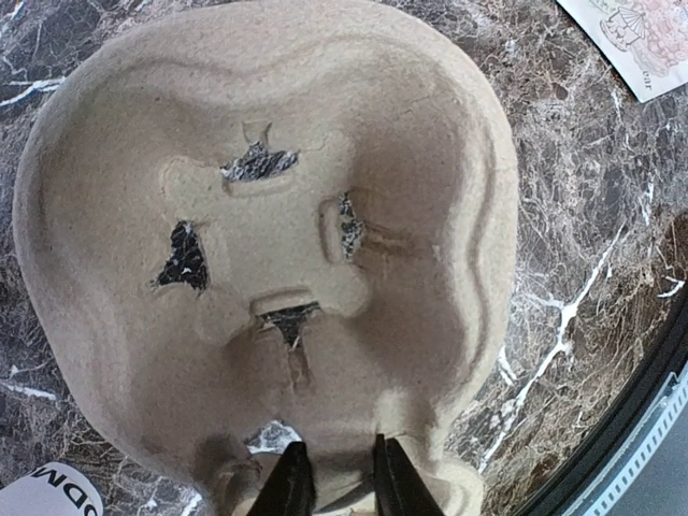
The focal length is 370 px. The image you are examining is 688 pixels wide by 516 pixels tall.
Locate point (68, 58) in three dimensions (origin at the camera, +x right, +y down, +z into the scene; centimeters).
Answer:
(-19.8, -14.9, 19.5)

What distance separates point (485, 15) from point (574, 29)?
0.346 ft

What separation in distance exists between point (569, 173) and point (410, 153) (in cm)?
22.9

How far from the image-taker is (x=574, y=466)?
0.796 ft

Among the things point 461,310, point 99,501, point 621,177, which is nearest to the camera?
point 461,310

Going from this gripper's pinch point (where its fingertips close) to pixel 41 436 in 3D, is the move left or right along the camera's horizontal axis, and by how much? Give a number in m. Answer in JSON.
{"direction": "left", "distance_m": 0.221}

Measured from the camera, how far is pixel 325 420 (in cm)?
8.9

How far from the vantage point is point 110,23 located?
0.654ft

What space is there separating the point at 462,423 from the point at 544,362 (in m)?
0.08

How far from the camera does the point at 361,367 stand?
10.2 centimetres

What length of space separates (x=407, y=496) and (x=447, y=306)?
0.04 meters

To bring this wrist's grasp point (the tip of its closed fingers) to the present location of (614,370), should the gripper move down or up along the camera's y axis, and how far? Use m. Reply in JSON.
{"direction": "down", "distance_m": 0.042}

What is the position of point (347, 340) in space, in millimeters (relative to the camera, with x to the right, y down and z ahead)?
(4, 25, 111)

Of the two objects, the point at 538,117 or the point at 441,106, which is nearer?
the point at 441,106

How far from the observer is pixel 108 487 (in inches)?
7.77

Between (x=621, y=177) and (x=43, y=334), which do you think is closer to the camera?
(x=43, y=334)

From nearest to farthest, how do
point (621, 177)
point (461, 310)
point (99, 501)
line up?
point (461, 310) → point (99, 501) → point (621, 177)

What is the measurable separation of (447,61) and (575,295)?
9.85 inches

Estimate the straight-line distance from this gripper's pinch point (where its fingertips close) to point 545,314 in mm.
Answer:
209

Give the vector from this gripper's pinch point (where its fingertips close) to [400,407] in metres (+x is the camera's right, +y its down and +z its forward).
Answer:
(0.015, -0.014, 0.000)

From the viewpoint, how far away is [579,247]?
0.24 meters

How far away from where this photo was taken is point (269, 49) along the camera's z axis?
0.198 feet

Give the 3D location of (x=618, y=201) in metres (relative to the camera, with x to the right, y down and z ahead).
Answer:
(0.242, -0.049, 0.248)

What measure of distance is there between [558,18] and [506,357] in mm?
301

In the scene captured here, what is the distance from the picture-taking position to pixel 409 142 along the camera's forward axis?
8.3cm

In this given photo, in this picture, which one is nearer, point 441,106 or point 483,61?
point 441,106

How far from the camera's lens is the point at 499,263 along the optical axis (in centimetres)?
7.7
